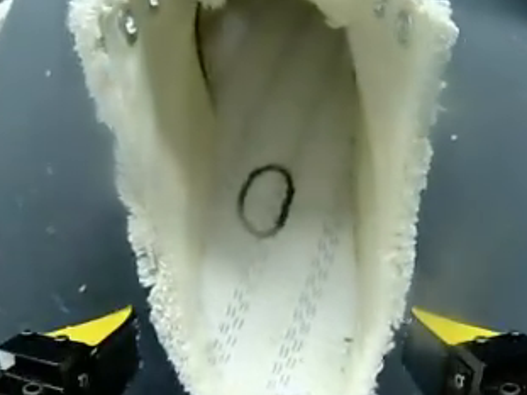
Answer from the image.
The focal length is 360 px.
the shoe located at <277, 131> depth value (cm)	16.0
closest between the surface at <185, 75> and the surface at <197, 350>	surface at <197, 350>
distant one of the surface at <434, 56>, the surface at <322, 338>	surface at <322, 338>
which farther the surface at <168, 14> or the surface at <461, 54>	surface at <461, 54>
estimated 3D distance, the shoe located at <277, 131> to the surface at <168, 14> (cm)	7.2
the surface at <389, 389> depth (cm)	13.4
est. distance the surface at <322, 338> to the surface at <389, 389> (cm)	4.4
